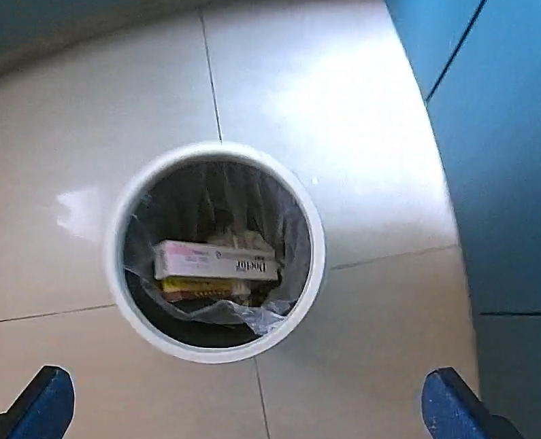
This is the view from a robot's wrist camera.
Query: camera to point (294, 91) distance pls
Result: approx. 76.4 centimeters
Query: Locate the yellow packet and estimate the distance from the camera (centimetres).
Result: (198, 287), 57.2 centimeters
